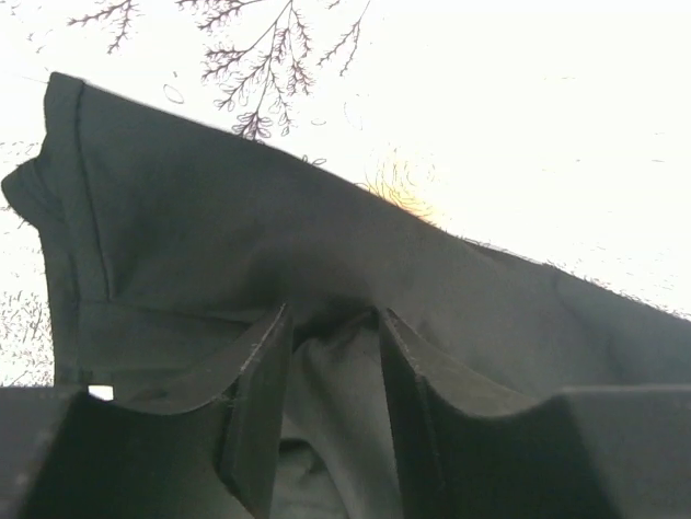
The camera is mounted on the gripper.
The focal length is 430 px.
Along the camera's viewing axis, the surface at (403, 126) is 0.140 metres out.
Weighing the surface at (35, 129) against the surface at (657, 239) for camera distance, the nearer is the surface at (35, 129).
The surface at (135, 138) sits 0.131 metres from the camera.
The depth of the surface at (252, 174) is 0.140 metres.
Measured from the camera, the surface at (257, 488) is 0.095 metres away.
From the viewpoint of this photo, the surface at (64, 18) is 0.121 metres away.
